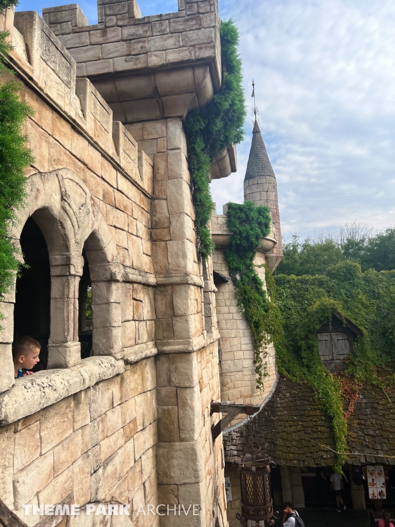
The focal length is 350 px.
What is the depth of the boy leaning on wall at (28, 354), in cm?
233.6
